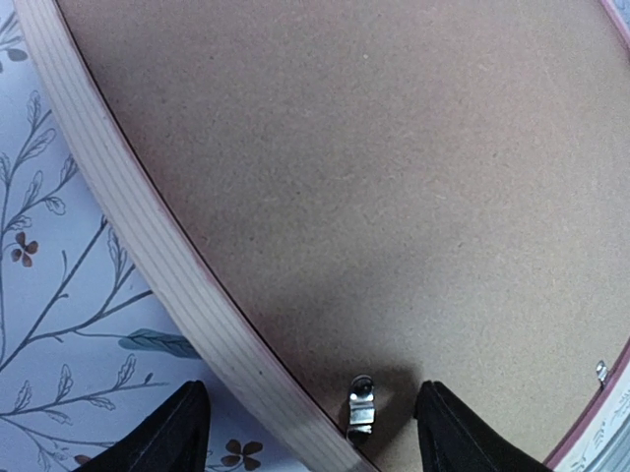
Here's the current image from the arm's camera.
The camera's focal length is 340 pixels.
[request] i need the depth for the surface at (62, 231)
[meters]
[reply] 0.089 meters
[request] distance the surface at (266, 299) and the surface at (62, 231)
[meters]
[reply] 0.071 meters
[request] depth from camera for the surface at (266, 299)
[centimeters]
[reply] 9.1 centimeters
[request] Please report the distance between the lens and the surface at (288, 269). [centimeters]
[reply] 9.3 centimeters
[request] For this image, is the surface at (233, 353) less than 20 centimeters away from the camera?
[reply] yes
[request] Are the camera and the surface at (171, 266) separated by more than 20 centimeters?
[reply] no
